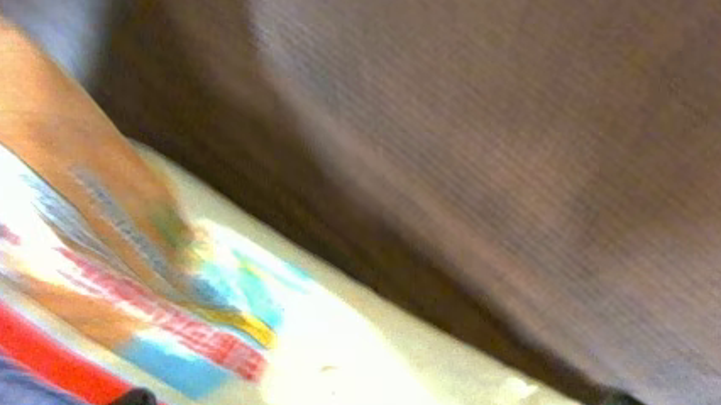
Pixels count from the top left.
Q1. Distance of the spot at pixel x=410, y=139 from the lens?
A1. about 12.6 cm

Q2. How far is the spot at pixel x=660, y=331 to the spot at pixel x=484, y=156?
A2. about 5.3 cm

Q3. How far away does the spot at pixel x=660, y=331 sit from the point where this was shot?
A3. about 11.5 cm

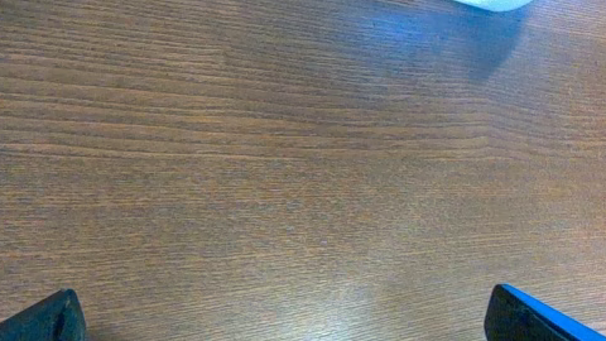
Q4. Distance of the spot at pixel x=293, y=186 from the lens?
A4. about 24.0 cm

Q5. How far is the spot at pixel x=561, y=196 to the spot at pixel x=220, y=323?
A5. about 28.2 cm

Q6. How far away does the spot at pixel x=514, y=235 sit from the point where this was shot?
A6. about 30.9 cm

